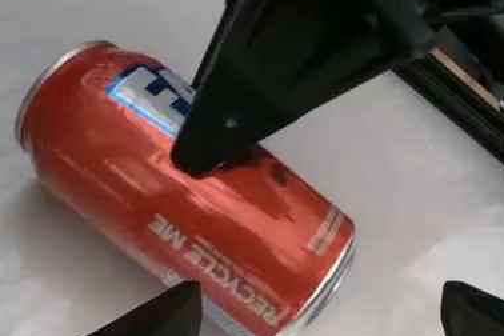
What move in the plane normal to the approach direction makes the tool tip face the can at (236, 230) head-on? Answer in a sentence. For the TCP to aim directly at the can at (236, 230), the required in-plane correction is 2.4 centimeters to the left and 0.7 centimeters up.
From where this photo was taken, how far away is the can at (236, 230)? Answer in a sentence. The can at (236, 230) appears at a camera distance of 13.6 centimeters.
